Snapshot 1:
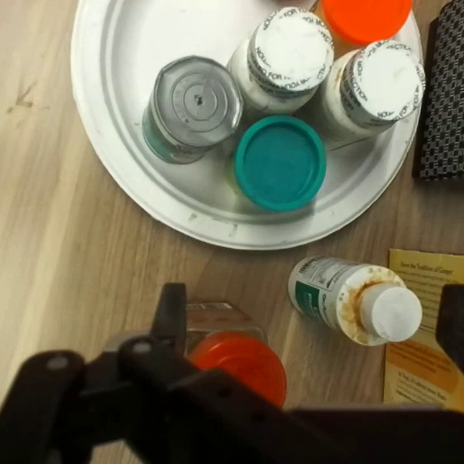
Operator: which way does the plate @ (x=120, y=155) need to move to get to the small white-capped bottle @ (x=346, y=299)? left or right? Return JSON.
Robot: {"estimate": "right"}
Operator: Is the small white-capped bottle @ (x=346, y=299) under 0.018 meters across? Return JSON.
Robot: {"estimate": false}
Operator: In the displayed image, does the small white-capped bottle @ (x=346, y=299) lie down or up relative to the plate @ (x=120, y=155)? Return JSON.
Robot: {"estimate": "down"}
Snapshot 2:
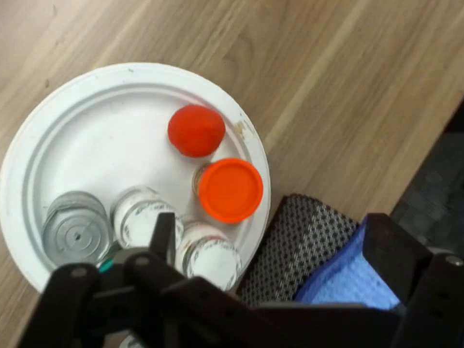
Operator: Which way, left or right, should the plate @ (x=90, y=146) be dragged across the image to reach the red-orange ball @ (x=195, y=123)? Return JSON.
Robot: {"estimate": "right"}
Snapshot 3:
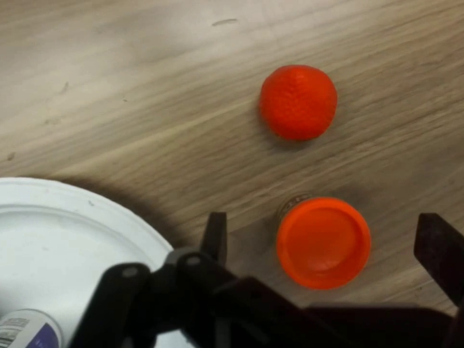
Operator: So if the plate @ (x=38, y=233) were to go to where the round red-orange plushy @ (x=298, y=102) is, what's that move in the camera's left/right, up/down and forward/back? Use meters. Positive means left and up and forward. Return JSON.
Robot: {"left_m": -0.164, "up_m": 0.077, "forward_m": -0.041}
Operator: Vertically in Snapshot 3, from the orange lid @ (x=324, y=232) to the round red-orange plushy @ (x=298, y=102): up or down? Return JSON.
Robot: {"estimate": "up"}
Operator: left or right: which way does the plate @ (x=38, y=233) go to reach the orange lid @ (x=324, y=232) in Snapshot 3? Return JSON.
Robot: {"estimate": "right"}
